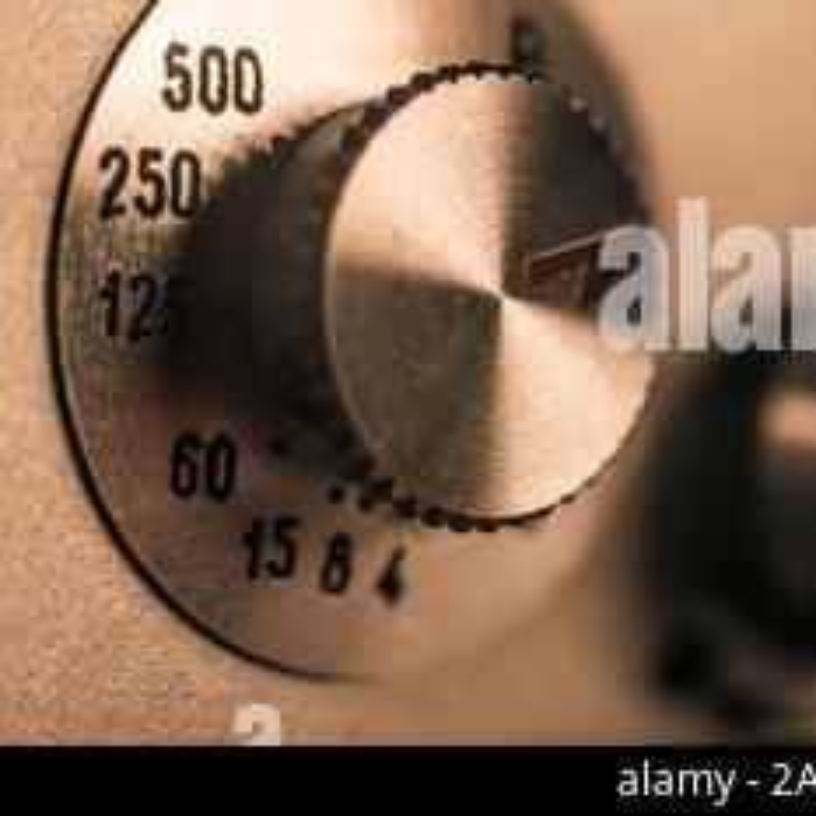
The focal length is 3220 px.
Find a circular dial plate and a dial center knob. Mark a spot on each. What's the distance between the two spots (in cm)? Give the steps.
Circular dial plate: at (194, 257), depth ≈ 8.3 cm
Dial center knob: at (453, 295), depth ≈ 8.0 cm
Gap in the image plane ≈ 0.7 cm
Depth gap = 8.3 - 8.0 = 0.3 cm
Total distance = √(gap in the image plane² + depth gap²) = √(0.7² + 0.3²) = 0.8 cm
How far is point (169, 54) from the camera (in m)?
0.082
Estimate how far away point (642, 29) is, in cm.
9.4
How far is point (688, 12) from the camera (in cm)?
9.5
